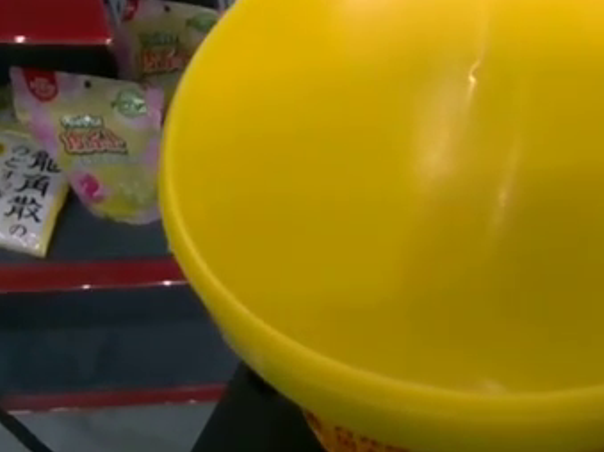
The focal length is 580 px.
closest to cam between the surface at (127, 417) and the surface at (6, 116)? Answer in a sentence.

The surface at (6, 116) is closer.

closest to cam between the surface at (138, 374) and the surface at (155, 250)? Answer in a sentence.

The surface at (155, 250) is closer.

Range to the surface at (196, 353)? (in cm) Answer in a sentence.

I'd say 114.6 cm.

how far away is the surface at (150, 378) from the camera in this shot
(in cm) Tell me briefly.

Approximately 113.2 cm.

